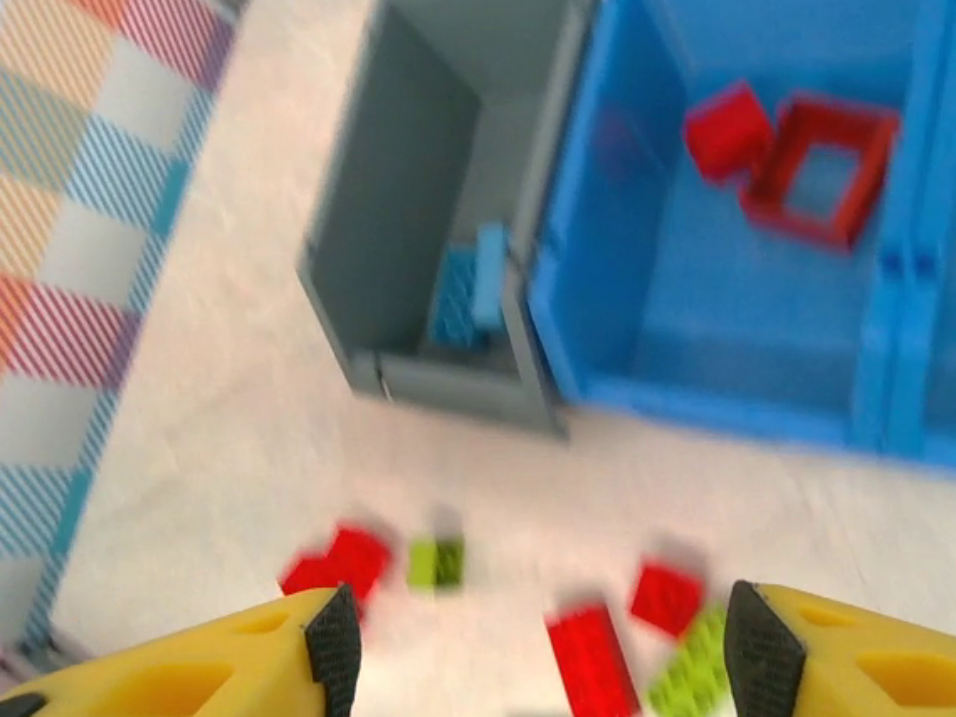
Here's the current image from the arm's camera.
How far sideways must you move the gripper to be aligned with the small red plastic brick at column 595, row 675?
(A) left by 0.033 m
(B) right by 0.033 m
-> B
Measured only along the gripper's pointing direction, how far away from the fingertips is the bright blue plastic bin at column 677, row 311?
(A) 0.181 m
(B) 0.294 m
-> B
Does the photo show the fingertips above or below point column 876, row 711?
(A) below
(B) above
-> B
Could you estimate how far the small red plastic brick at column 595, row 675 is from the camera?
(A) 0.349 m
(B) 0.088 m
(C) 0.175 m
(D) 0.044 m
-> A
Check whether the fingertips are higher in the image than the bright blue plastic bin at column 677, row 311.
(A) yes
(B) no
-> B
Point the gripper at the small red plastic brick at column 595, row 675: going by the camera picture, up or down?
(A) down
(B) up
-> A
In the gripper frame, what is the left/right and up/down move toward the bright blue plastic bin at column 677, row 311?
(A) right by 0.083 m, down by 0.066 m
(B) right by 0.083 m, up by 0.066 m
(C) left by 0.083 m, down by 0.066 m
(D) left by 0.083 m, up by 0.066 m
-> A
